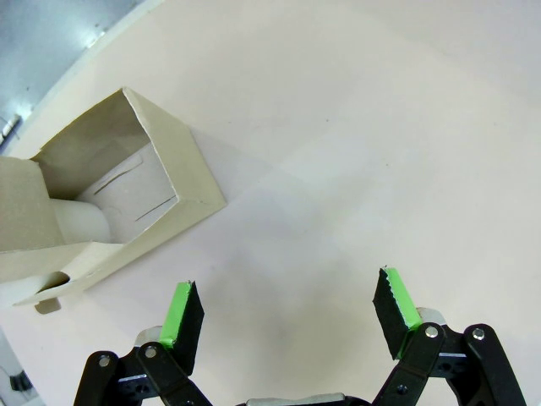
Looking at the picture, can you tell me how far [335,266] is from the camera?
0.23 m

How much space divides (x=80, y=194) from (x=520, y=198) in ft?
1.38

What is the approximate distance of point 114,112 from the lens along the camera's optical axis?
0.18 metres

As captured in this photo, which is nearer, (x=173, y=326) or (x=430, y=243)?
(x=173, y=326)

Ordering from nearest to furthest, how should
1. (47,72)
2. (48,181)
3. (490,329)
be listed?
(490,329) → (48,181) → (47,72)

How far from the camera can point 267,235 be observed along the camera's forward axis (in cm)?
24.1

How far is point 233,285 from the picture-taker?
0.24 metres

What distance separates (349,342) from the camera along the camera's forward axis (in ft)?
0.75

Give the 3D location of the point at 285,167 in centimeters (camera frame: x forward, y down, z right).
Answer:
(24.2, -3.2, 1.2)

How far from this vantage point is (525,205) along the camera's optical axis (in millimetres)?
211

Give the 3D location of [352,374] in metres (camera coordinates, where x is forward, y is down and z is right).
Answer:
(0.225, 0.140, 0.069)

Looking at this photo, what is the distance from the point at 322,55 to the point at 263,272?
0.627 feet

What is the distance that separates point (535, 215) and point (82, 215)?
0.41 meters

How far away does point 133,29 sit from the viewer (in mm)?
270

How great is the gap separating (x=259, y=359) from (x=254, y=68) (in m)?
0.25

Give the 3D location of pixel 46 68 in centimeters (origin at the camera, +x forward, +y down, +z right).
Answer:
(137.8, -84.7, -136.6)

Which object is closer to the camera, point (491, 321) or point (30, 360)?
point (491, 321)

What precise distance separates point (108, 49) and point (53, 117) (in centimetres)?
9.9

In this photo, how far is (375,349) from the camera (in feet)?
0.73

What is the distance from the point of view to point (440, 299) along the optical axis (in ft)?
0.72

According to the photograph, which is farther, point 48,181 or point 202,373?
point 202,373

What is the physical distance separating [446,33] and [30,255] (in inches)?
14.45

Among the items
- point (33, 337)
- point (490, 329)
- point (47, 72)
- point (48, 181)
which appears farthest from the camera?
point (47, 72)
